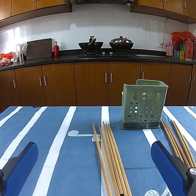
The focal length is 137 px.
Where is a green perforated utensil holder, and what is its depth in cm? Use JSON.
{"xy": [143, 106], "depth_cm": 38.2}
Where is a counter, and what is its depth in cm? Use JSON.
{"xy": [95, 58], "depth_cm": 142.8}
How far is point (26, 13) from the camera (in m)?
1.375
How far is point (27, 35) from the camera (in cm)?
177.4
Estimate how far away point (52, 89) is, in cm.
154.8
